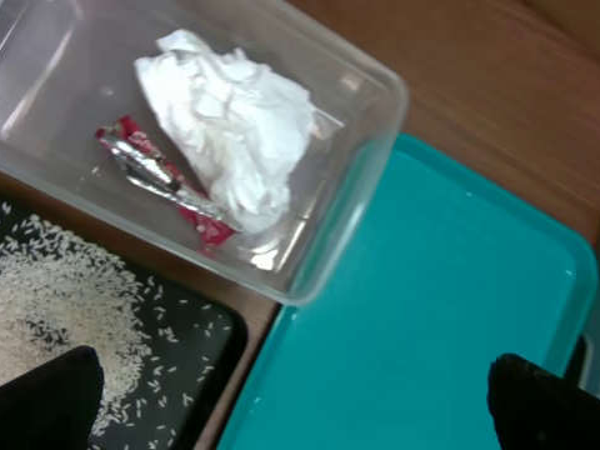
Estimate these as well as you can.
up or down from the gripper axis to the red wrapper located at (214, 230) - down
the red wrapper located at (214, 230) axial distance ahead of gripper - 9 inches
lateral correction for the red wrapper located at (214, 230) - left
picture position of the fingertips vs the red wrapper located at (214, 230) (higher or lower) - lower
